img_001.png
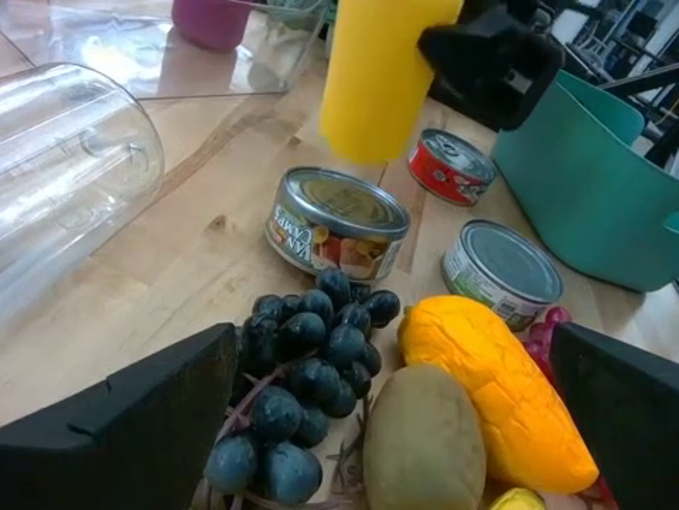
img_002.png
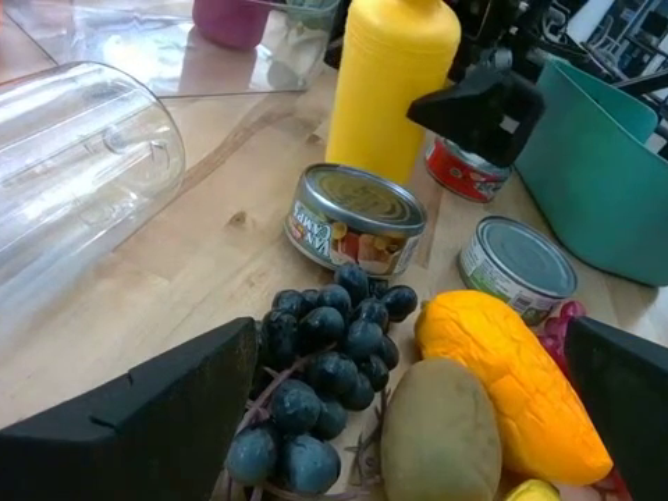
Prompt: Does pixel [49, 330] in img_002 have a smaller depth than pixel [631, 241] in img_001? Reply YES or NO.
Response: YES

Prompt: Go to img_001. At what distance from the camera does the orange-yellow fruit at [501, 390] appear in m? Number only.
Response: 0.206

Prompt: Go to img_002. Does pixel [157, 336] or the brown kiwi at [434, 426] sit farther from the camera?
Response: pixel [157, 336]

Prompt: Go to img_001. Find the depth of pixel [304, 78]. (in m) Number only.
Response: 0.520

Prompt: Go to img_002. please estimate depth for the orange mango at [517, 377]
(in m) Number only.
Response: 0.203

